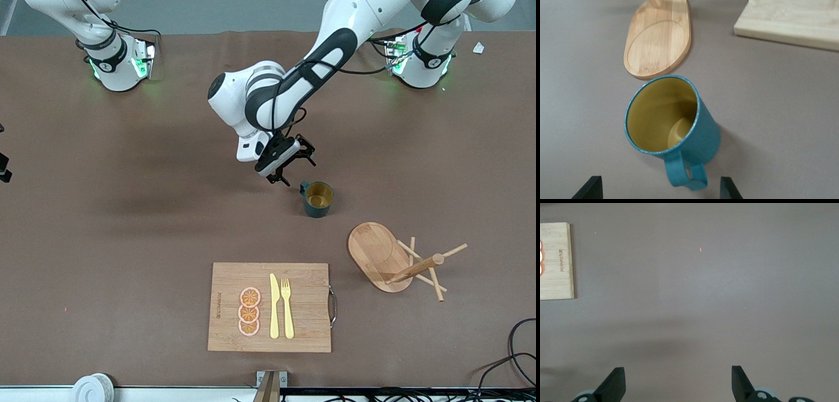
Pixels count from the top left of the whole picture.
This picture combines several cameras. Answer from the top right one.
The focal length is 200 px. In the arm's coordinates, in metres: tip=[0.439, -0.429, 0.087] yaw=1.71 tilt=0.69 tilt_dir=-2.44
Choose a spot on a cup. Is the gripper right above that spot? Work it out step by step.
Cup: pixel (672, 120)
Spot straight below the gripper: (697, 197)
Gap right in the image ≈ -0.020 m
Gap up in the image ≈ 0.095 m
Image right, in the arm's axes = (cos(yaw), sin(yaw)) = (cos(1.71), sin(1.71)) = (-0.139, 0.990)
Image up, in the arm's axes = (-sin(yaw), cos(yaw)) = (-0.990, -0.139)
Move = gap right · image right + gap up · image up = -0.020 · (-0.139, 0.990) + 0.095 · (-0.990, -0.139) = (-0.091, -0.033) m
Target = tip + move = (0.439, -0.429) + (-0.091, -0.033) = (0.348, -0.462) m
Length of the move = √((-0.091)² + (-0.033)²) = 0.097 m
Lined up (within 0.02 m)? 0.097 ≥ 0.02, so no
